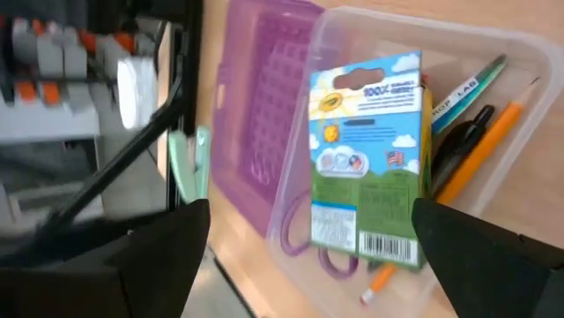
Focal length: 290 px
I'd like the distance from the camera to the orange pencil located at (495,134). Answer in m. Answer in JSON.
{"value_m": 0.145}
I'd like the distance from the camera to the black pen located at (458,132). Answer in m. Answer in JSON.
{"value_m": 0.158}
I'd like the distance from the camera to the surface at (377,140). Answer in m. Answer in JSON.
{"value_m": 0.158}
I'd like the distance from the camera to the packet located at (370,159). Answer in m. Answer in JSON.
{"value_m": 0.161}
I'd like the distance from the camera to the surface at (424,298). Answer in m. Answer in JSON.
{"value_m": 0.195}
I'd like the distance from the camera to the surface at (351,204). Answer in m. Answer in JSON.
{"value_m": 0.170}
